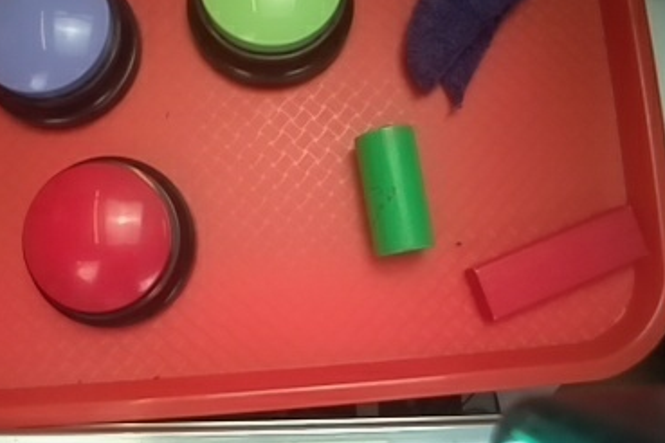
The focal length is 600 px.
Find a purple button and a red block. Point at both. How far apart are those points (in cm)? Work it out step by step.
Purple button: pixel (45, 29), depth ≈ 28.0 cm
Red block: pixel (554, 267), depth ≈ 30.3 cm
Gap in the image plane ≈ 27.8 cm
Depth gap = 30.3 − 28.0 = 2.3 cm
Total distance = √(gap in the image plane² + depth gap²) = √(27.8² + 2.3²) = 27.9 cm
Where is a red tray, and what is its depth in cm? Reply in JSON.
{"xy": [273, 377], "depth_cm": 30.2}
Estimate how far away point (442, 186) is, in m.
0.316
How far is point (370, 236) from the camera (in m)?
0.312
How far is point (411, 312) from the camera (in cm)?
31.0
